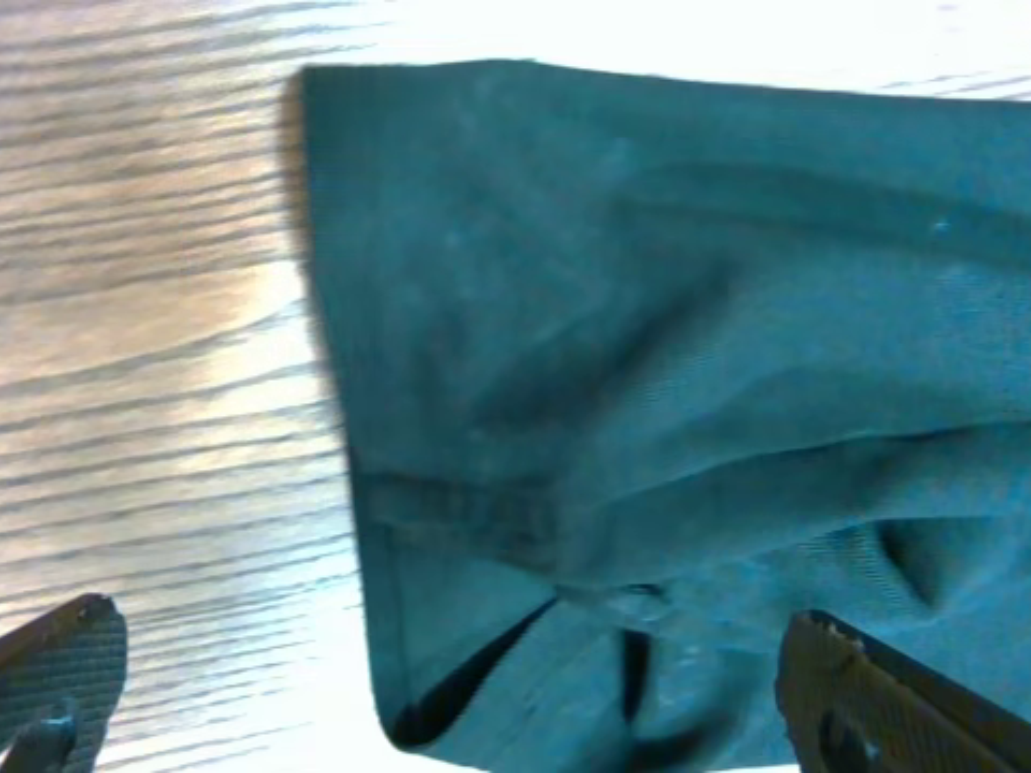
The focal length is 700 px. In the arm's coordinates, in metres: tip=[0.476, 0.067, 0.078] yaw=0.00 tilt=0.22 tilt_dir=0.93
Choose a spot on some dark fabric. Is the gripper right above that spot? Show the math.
Dark fabric: pixel (733, 314)
Spot straight below the gripper: (408, 428)
Error right in the picture ≈ 0.081 m
Error up in the picture ≈ 0.029 m
Picture right, in the arm's axes = (cos(yaw), sin(yaw)) = (cos(0.00), sin(0.00)) = (1.000, 0.000)
Picture up, in the arm's axes = (-sin(yaw), cos(yaw)) = (0.000, 1.000)
Move = error right × picture right + error up × picture up = 0.081 × (1.000, 0.000) + 0.029 × (0.000, 1.000) = (0.081, 0.029) m
New position = tip + move = (0.476, 0.067) + (0.081, 0.029) = (0.557, 0.096) m
Length of the move = √(0.081² + 0.029²) = 0.086 m
Lined up (within 0.02 m)? 0.086 ≥ 0.02, so no
